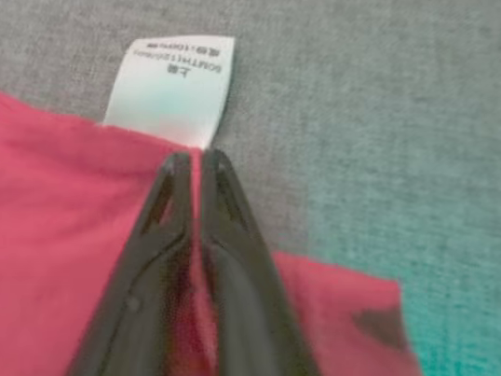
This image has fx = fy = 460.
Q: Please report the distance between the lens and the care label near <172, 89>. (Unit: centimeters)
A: About 11.1 cm
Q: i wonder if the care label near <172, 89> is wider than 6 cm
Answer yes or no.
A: No
